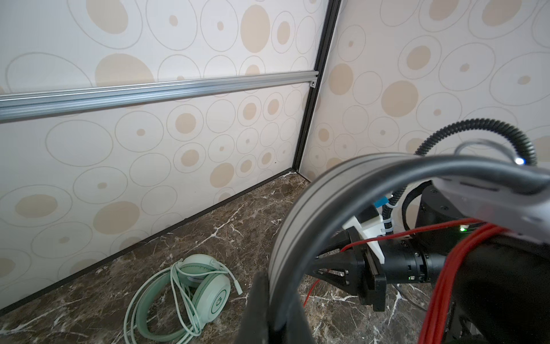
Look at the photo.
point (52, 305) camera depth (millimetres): 454
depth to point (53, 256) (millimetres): 478
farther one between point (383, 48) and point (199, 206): point (199, 206)
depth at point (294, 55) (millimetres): 679
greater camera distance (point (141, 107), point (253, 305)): point (141, 107)
